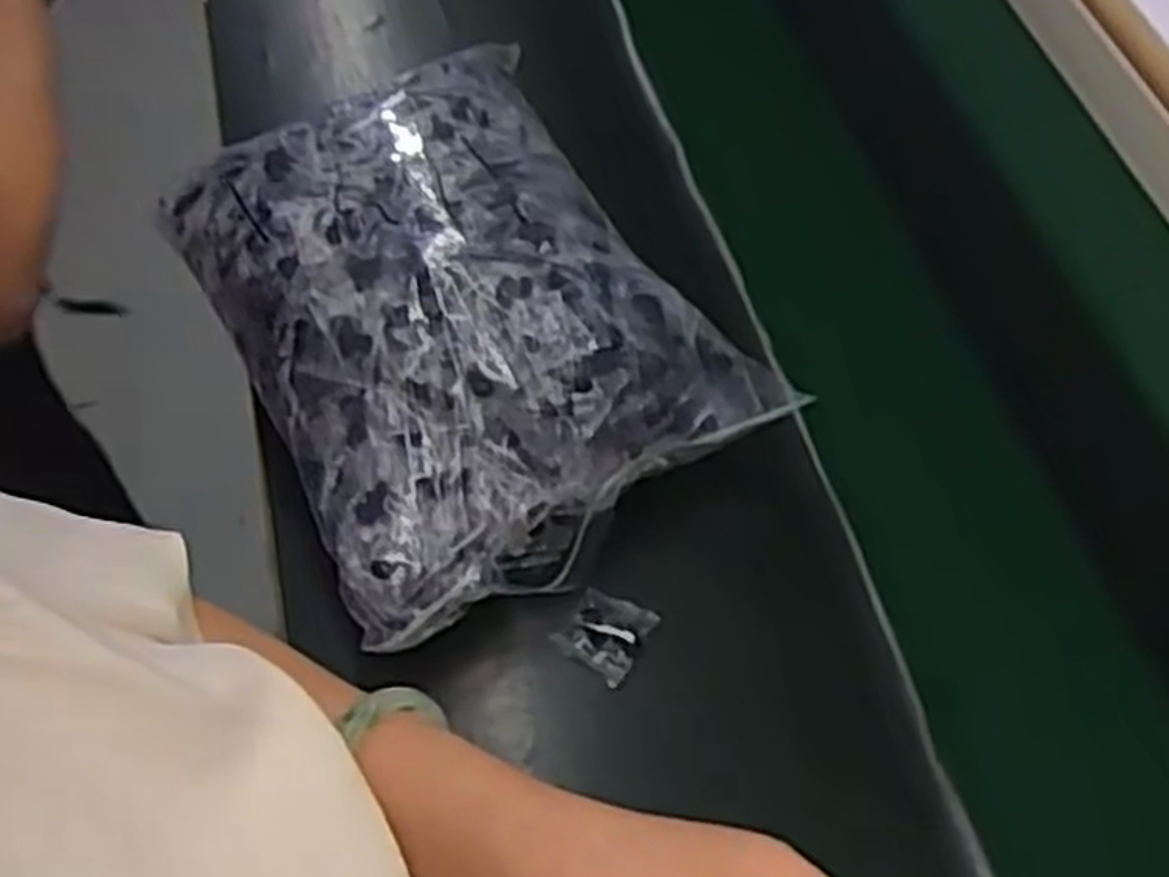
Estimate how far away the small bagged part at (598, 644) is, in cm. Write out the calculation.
Endpoints: (659, 615), (606, 685)
True span: about 5.7 cm
Span in the image = sqrt((659 - 606)^2 + (685 - 615)^2) = 88 px
Focal length: about 1230 px
Depth = focal length * true span / span in the image = 1230 * 5.7 / 88 = 79.7 cm
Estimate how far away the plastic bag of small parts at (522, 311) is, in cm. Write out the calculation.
Endpoints: (331, 103), (564, 581)
True span: about 36.4 cm
Span in the image = sqrt((564 - 331)^2 + (581 - 103)^2) = 532 px
Depth = focal length * true span / span in the image = 1230 * 36.4 / 532 = 84.2 cm
